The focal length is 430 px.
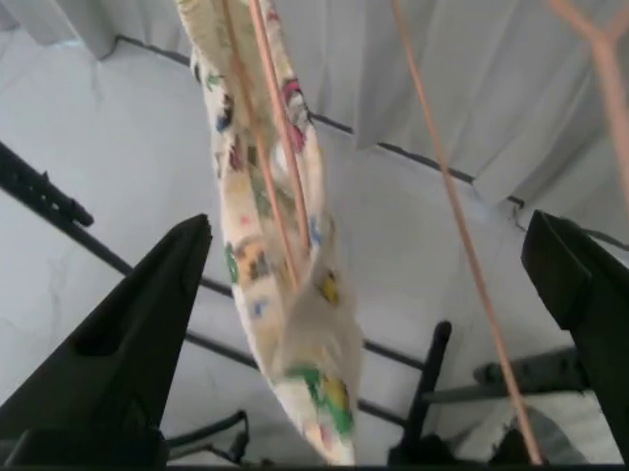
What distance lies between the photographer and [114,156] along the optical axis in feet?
4.279

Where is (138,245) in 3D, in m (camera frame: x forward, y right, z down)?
(1.199, -0.485, 0.027)

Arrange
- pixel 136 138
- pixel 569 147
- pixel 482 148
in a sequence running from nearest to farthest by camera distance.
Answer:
pixel 569 147
pixel 482 148
pixel 136 138

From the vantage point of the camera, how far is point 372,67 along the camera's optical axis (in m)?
1.053

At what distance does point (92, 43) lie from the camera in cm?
138.7

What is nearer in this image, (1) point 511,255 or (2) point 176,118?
(1) point 511,255

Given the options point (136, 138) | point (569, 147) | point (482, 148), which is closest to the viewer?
point (569, 147)

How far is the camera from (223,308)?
1.127m

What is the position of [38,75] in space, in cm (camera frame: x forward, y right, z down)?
(141.0, -89.2, -52.0)

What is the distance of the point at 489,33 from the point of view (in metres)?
0.837

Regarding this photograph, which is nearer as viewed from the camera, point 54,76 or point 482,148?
point 482,148

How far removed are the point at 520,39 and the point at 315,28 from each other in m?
0.496

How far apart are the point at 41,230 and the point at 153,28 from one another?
707 mm

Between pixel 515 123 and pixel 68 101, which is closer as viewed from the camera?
pixel 515 123

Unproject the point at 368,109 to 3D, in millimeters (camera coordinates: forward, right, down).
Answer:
(1161, 151, -347)

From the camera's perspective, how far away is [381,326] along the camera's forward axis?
1105mm

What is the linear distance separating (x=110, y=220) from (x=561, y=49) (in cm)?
117.9

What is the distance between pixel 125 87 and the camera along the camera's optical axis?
1395 mm

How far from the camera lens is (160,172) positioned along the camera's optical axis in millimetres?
1284

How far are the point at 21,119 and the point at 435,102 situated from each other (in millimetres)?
1247

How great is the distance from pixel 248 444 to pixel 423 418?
421mm

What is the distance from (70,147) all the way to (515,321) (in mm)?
1385

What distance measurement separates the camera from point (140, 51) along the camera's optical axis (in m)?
1.446
